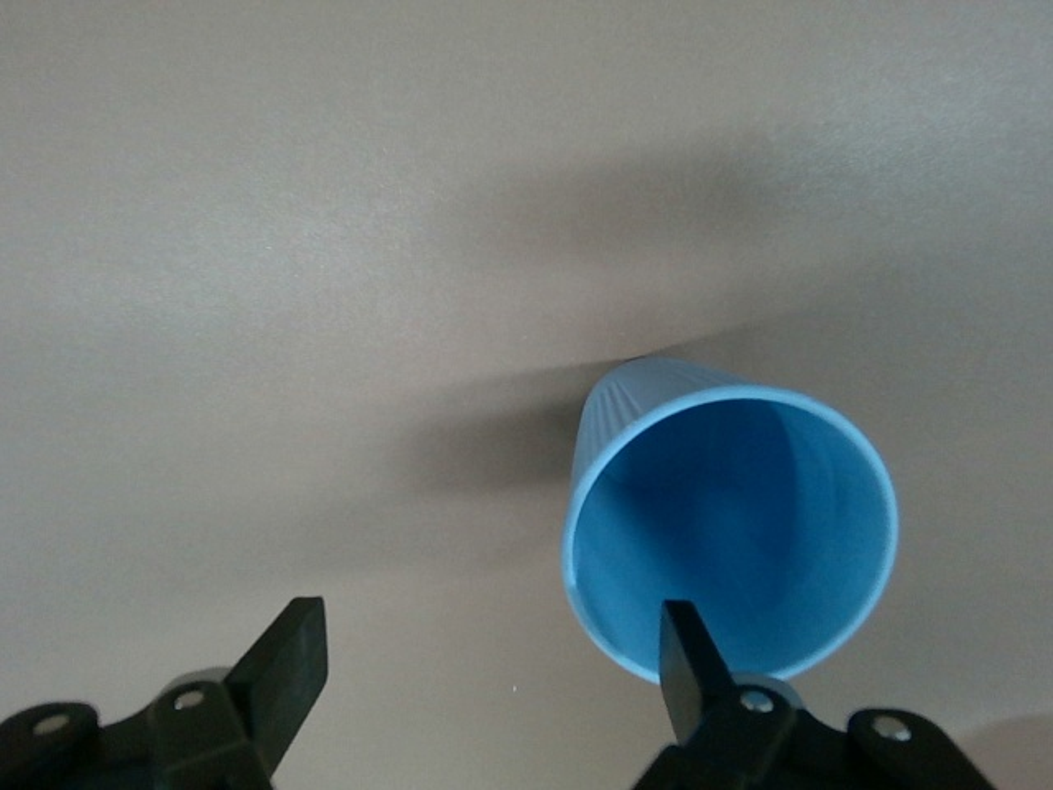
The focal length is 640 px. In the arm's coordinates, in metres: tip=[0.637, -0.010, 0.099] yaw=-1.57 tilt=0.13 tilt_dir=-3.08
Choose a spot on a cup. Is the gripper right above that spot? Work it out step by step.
Cup: pixel (729, 494)
Where the gripper would land: (504, 503)
Error right in the image ≈ 0.083 m
Error up in the image ≈ 0.011 m
Image right, in the arm's axes = (cos(yaw), sin(yaw)) = (cos(-1.57), sin(-1.57)) = (0.001, -1.000)
Image up, in the arm's axes = (-sin(yaw), cos(yaw)) = (1.000, 0.001)
Move = error right · image right + error up · image up = 0.083 · (0.001, -1.000) + 0.011 · (1.000, 0.001) = (0.011, -0.083) m
New position = tip + move = (0.637, -0.010) + (0.011, -0.083) = (0.648, -0.093) m
Length of the move = √(0.011² + (-0.083)²) = 0.084 m
Lined up (within 0.02 m)? 0.084 ≥ 0.02, so no
